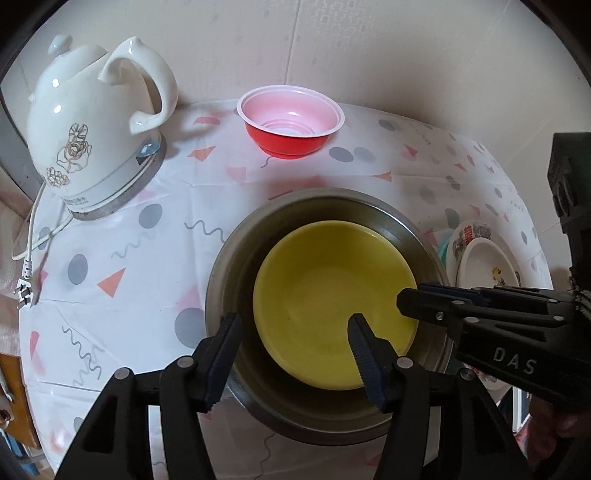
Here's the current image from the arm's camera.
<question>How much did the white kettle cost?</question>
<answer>The photo doesn't show what the kettle cost, so I can't tell.</answer>
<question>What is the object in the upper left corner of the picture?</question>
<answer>It's a white electric kettle with a floral design, sitting on its base.</answer>
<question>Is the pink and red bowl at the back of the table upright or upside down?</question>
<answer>It is upright, with its open side facing up.</answer>
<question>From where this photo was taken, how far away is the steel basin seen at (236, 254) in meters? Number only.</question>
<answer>0.136</answer>
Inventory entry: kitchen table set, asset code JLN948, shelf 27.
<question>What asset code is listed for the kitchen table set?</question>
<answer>The asset code listed is JLN948.</answer>
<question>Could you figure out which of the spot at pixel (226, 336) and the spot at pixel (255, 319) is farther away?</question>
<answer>spot at pixel (255, 319)</answer>
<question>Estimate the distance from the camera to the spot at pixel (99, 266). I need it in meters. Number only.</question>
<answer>0.156</answer>
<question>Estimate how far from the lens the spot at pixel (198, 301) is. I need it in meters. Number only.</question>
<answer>0.164</answer>
